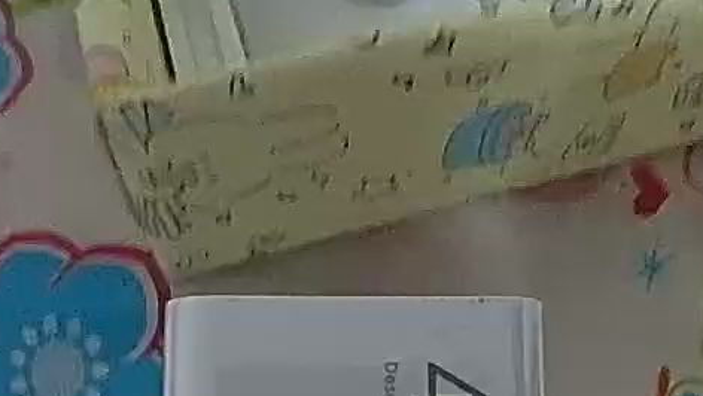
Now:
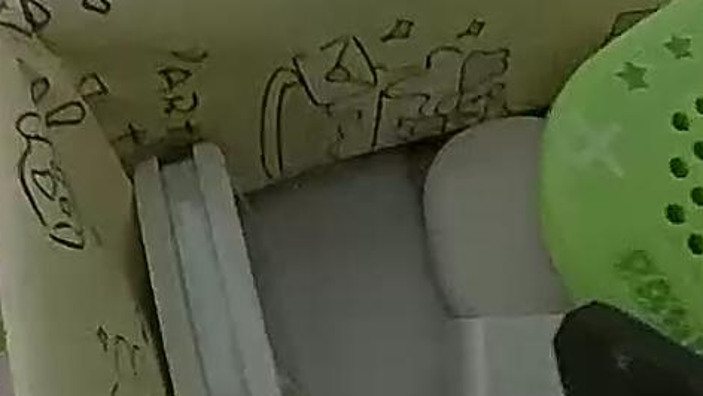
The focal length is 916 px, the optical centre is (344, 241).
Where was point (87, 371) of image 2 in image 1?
out of view
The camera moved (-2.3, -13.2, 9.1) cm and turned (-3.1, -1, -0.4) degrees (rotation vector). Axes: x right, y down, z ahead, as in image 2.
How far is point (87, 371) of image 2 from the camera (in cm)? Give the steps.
Match in image 1: out of view, so can't triangulate
Estimated depth ≈ 13.6 cm
